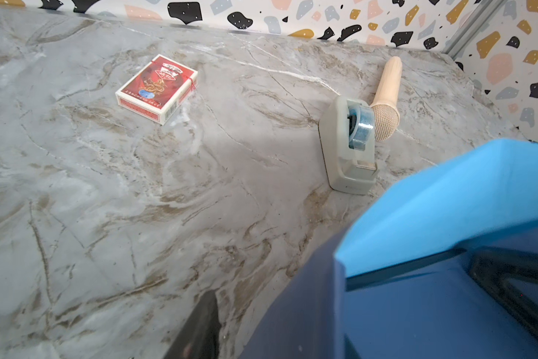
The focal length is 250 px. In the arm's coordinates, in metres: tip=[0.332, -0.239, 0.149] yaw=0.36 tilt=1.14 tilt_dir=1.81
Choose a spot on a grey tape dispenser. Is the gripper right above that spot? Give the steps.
Grey tape dispenser: pixel (349, 147)
Spot straight below the gripper: (220, 342)
Error right in the picture: about 0.136 m
Error up in the picture: about 0.185 m
Picture right, in the arm's axes = (cos(yaw), sin(yaw)) = (cos(0.36), sin(0.36)) = (0.936, 0.352)
Picture up, in the arm's axes = (-sin(yaw), cos(yaw)) = (-0.352, 0.936)
Move = error right * picture right + error up * picture up = 0.136 * (0.936, 0.352) + 0.185 * (-0.352, 0.936) = (0.062, 0.221) m
New position = tip + move = (0.332, -0.239) + (0.062, 0.221) = (0.394, -0.018) m
Length of the move = sqrt(0.062^2 + 0.221^2) = 0.230 m
Lined up (within 0.02 m)? 0.230 >= 0.02, so no
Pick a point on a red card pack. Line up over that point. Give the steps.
Red card pack: pixel (157, 89)
Spot straight below the gripper: (220, 342)
Error right in the picture: about -0.101 m
Error up in the picture: about 0.236 m
Picture right, in the arm's axes = (cos(yaw), sin(yaw)) = (cos(0.36), sin(0.36)) = (0.936, 0.352)
Picture up, in the arm's axes = (-sin(yaw), cos(yaw)) = (-0.352, 0.936)
Move = error right * picture right + error up * picture up = -0.101 * (0.936, 0.352) + 0.236 * (-0.352, 0.936) = (-0.178, 0.185) m
New position = tip + move = (0.332, -0.239) + (-0.178, 0.185) = (0.154, -0.054) m
Length of the move = sqrt((-0.178)^2 + 0.185^2) = 0.257 m
Already lined up (within 0.02 m)? 0.257 >= 0.02, so no
